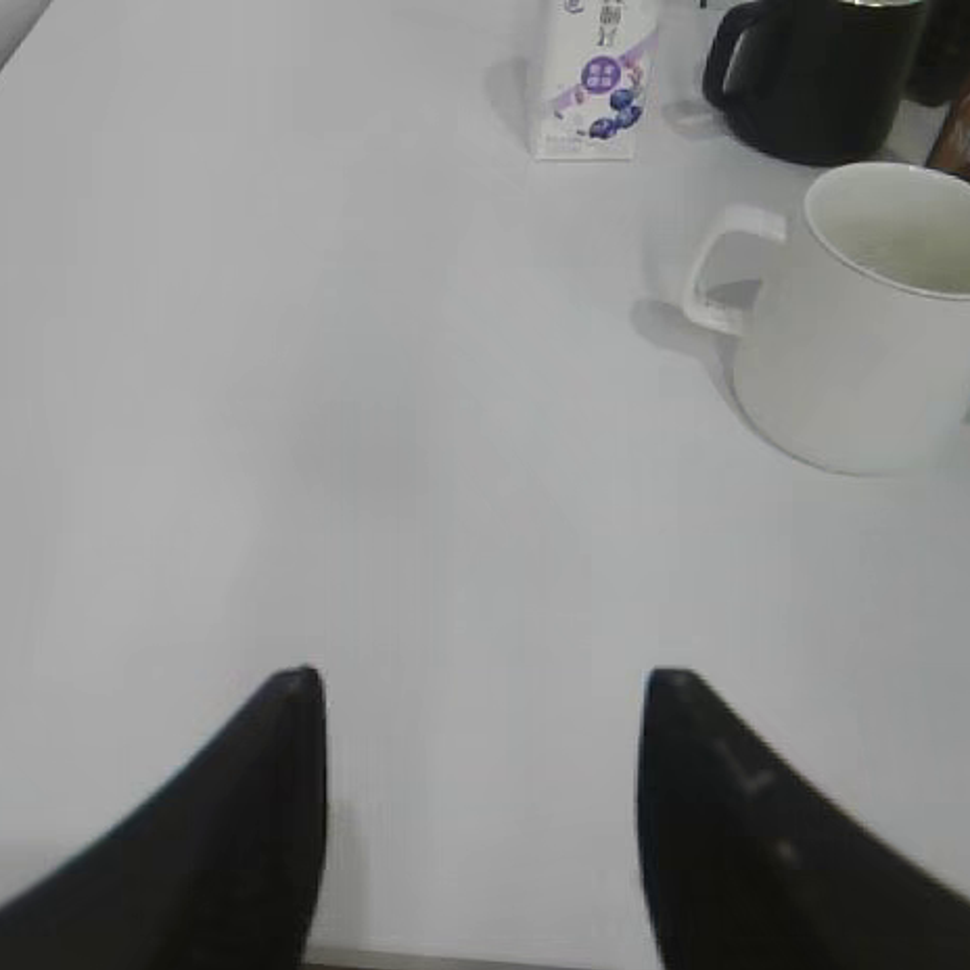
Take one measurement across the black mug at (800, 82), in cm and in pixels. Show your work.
Actual span ≈ 10.1 cm
Edges: (703, 82), (904, 82)
Span in pixels = 904 - 703 = 201 px
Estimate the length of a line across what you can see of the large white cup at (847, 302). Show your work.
Actual span ≈ 11.5 cm
Edges: (779, 444), (913, 168)
Span in pixels = sqrt((913 - 779)^2 + (444 - 168)^2) = 307 px
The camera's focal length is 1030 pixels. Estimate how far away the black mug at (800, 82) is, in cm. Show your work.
Depth = focal length * actual span / span in pixels = 1030 * 10.1 / 201 = 51.8 cm
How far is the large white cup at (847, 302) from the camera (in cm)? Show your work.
Depth = focal length * actual span / span in pixels = 1030 * 11.5 / 307 = 38.6 cm
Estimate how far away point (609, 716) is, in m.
0.32
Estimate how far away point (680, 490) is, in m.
0.39
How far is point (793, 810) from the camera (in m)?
0.09
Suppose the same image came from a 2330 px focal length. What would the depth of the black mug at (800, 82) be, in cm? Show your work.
Depth = focal length * actual span / span in pixels = 2330 * 10.1 / 201 = 117.1 cm
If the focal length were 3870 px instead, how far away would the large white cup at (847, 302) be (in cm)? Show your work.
Depth = focal length * actual span / span in pixels = 3870 * 11.5 / 307 = 145.0 cm
